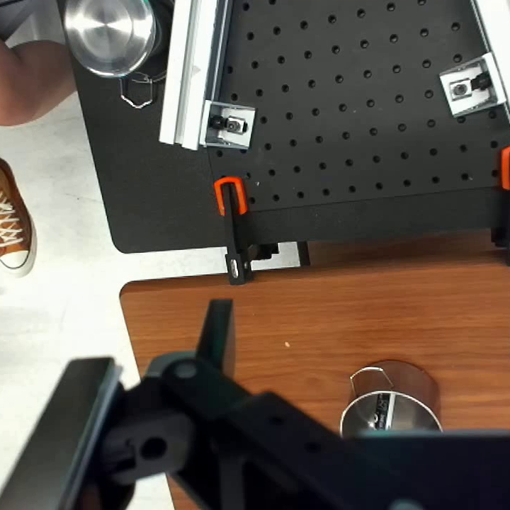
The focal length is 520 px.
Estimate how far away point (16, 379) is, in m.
1.915
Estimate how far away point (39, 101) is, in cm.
86.5
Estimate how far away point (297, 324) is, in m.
0.553
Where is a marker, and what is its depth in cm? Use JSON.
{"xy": [384, 411], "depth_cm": 47.2}
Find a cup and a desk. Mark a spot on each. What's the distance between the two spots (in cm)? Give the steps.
Cup: pixel (414, 382), depth: about 49.4 cm
Desk: pixel (287, 318), depth: about 55.4 cm
Offset in the image plane: about 13.2 cm
Depth offset = 55.4 - 49.4 = 6.0 cm
Straight-line distance = sqrt(offset in the image plane^2 + depth offset^2) = sqrt(13.2^2 + 6.0^2) = 14.5 cm
